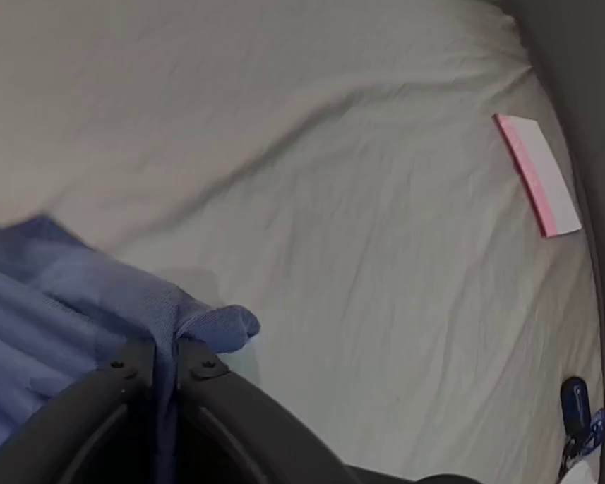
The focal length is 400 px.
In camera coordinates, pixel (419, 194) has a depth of 45.2cm.
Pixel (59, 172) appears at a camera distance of 27.6cm.
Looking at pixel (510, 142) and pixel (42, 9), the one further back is pixel (510, 142).
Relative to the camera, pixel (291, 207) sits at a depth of 36.6cm.
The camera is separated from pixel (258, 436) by 7.4cm.
